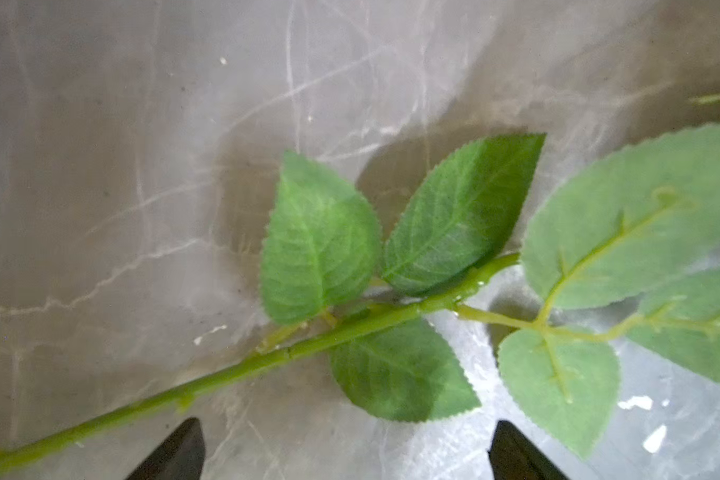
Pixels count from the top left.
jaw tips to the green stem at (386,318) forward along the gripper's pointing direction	2.8 cm
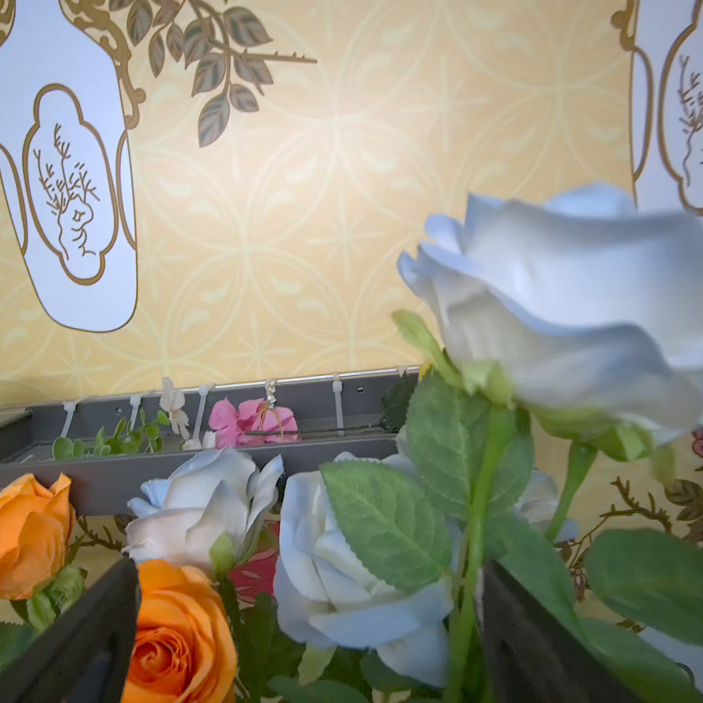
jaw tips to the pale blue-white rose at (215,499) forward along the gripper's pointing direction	6.7 cm
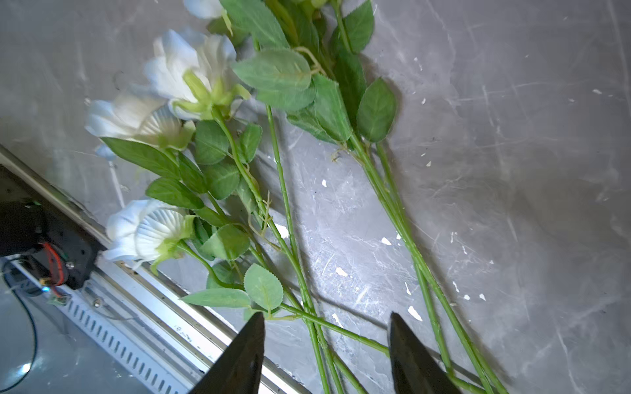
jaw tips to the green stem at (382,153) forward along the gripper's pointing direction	13.7 cm
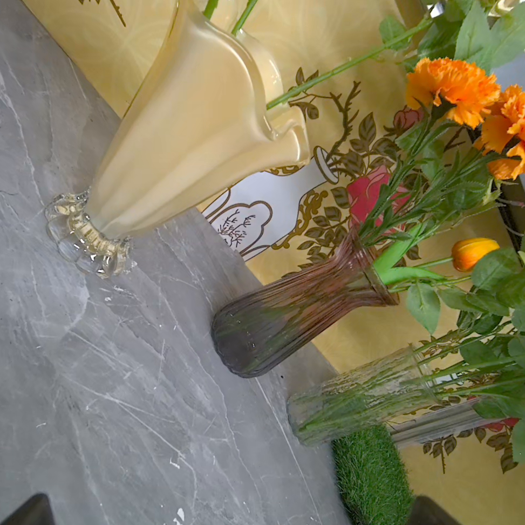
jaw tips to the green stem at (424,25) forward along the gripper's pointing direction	35.5 cm
